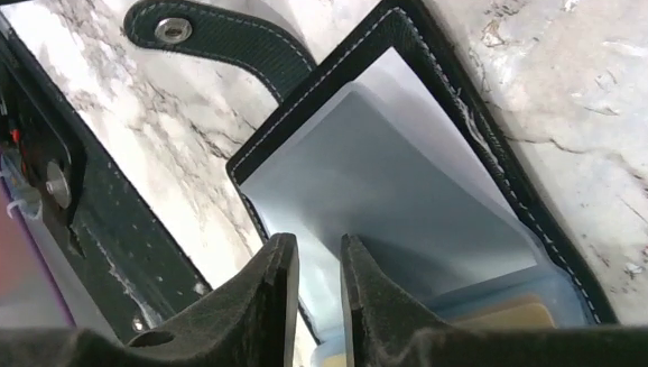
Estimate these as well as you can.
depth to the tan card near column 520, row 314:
110 mm
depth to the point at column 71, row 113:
284 mm
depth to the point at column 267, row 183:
163 mm
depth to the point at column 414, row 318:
83 mm
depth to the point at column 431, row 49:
110 mm
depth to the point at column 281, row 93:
155 mm
